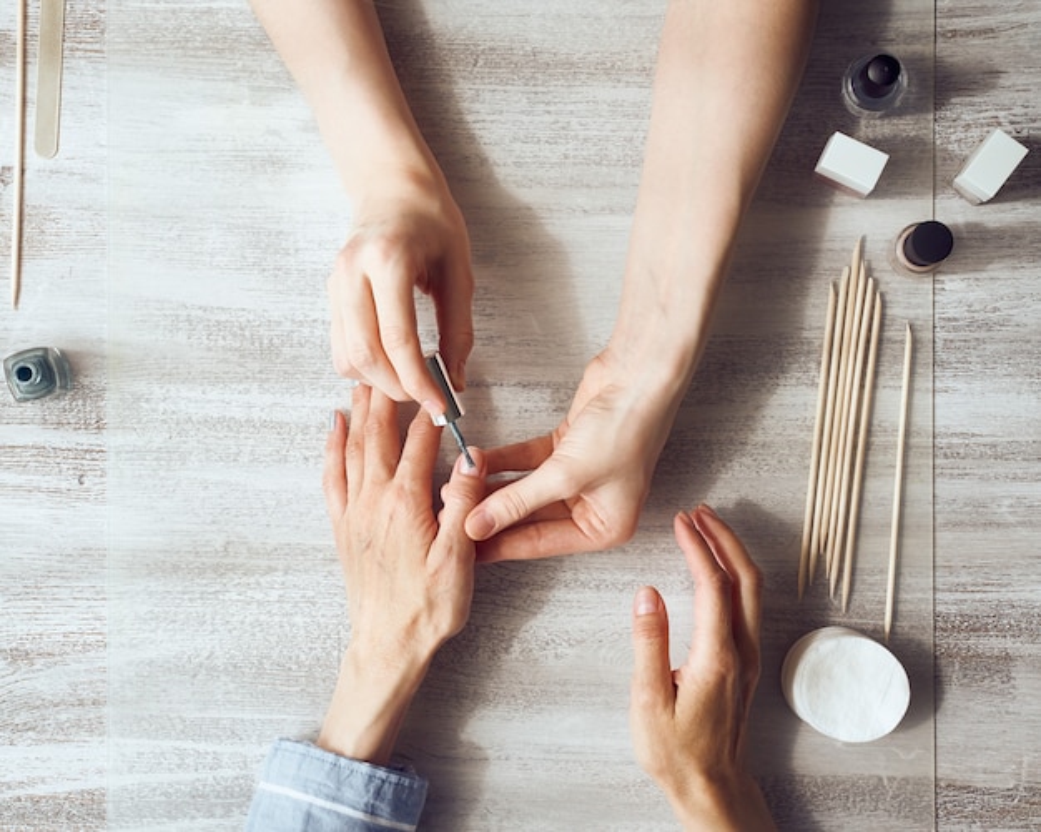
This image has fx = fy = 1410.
**Question:** I want to know how far the nail polish bottle at (873, 85) is from the camera.
(1) 1180mm
(2) 639mm
(3) 346mm
**Answer:** 2

**Question:** So how far away from us is the round jar of cotton pad at (845, 684) in this picture?
(1) 641mm
(2) 300mm
(3) 2916mm
(4) 1367mm
**Answer:** 1

**Question:** What's the camera's distance to pixel (835, 4)?
(1) 660mm
(2) 421mm
(3) 1037mm
**Answer:** 1

**Question:** How far off is the nail polish bottle at (873, 85) from the round jar of cotton pad at (845, 684)?
(1) 390mm
(2) 560mm
(3) 271mm
(4) 804mm
**Answer:** 3

**Question:** How far is pixel (594, 425) away from the wooden cuticle stick at (842, 410)?
(1) 52mm
(2) 122mm
(3) 79mm
(4) 34mm
**Answer:** 2

**Question:** Please report the distance between the lens and the wooden cuticle stick at (842, 410).
(1) 656mm
(2) 377mm
**Answer:** 1

